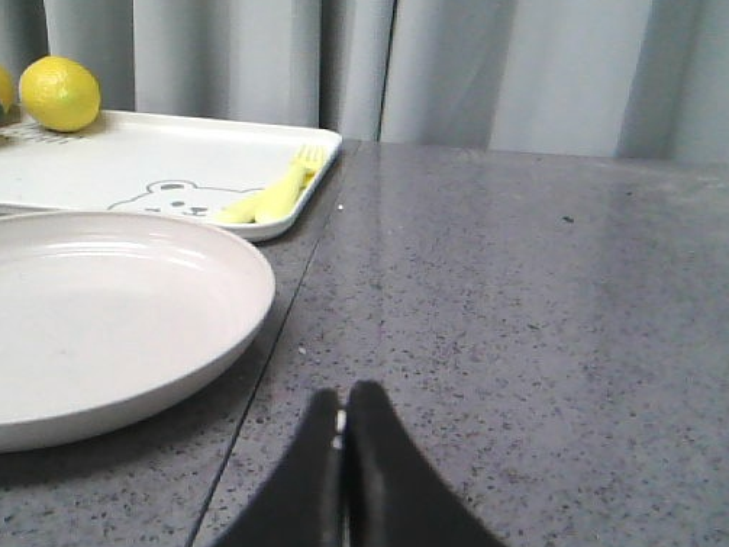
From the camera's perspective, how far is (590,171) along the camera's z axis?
63.4 cm

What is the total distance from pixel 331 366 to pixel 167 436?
8.0cm

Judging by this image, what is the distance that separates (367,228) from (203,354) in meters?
0.194

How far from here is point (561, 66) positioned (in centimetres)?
67.4

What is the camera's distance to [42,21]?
0.726 metres

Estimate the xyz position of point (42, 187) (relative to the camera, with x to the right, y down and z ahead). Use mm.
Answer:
(-230, -61, 505)

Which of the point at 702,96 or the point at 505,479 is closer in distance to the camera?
the point at 505,479

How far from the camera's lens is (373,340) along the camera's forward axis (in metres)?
0.341

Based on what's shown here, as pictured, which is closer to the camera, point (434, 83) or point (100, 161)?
point (100, 161)

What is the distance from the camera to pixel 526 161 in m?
0.654

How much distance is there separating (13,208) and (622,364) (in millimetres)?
364

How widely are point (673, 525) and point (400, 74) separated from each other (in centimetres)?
51.7

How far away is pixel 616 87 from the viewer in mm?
668

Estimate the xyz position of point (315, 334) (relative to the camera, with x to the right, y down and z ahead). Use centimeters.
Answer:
(-2.4, 2.9, 34.2)

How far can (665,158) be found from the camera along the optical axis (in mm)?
717

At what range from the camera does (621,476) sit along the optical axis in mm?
262

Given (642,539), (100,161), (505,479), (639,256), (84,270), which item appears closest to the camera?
(642,539)

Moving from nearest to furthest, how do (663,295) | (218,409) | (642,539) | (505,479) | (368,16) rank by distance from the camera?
(642,539) < (505,479) < (218,409) < (663,295) < (368,16)

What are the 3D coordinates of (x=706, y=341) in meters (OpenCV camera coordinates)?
(0.166, 0.033, 0.358)

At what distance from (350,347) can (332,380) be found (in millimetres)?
30

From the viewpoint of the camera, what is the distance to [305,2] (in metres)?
0.656

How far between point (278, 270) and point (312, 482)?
1.078 feet

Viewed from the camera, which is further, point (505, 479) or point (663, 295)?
point (663, 295)
